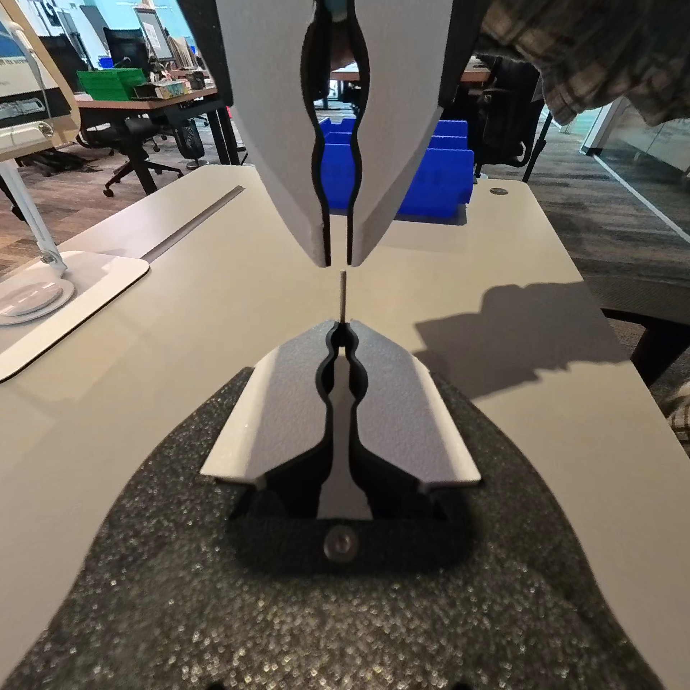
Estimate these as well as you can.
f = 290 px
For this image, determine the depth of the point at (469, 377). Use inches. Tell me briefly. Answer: The camera is 10.4 in from the point at (469, 377).
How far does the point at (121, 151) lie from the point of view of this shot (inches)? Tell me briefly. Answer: Looks like 92.6 in.
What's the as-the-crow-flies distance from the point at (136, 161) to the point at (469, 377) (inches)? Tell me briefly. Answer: Around 108.5 in, point to point.
